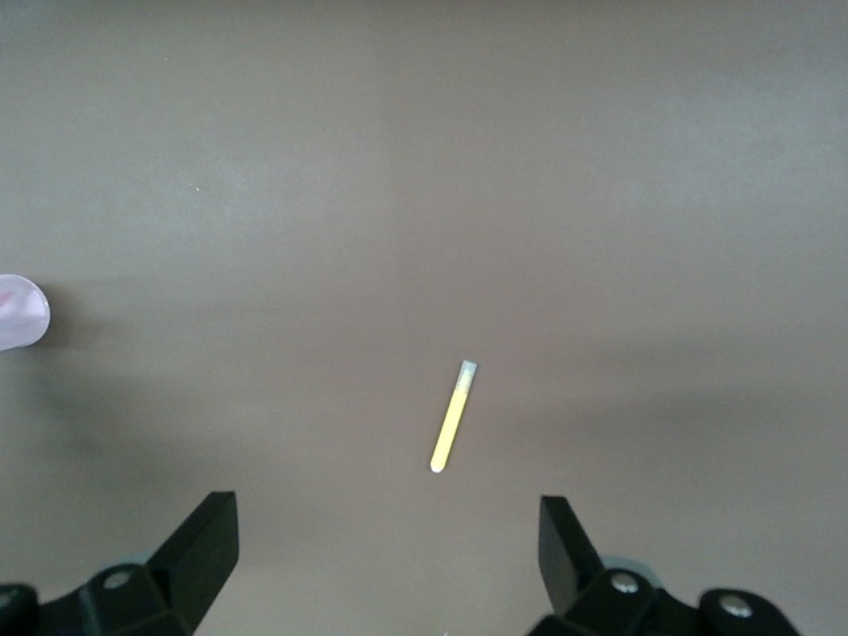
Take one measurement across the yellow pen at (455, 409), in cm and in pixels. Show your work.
Actual span ~ 13.5 cm
Edges: (435, 472), (471, 361)
Span in the image = sqrt((471 - 435)**2 + (472 - 361)**2) = 117 px
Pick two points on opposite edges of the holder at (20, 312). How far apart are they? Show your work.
Actual span ~ 7.6 cm
Edges: (25, 278), (25, 346)
Span in the image = 346 - 278 = 68 px
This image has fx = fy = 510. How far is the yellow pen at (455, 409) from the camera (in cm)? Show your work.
Depth = focal length * actual span / span in the image = 510 * 13.5 / 117 = 58.8 cm
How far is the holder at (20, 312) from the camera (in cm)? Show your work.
Depth = focal length * actual span / span in the image = 510 * 7.6 / 68 = 57.0 cm
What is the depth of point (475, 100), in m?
0.538
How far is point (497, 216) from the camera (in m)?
0.552
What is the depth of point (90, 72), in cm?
54.2
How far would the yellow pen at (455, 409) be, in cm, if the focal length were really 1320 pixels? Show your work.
Depth = focal length * actual span / span in the image = 1320 * 13.5 / 117 = 152.3 cm
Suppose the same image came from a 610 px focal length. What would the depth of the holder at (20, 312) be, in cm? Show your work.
Depth = focal length * actual span / span in the image = 610 * 7.6 / 68 = 68.2 cm
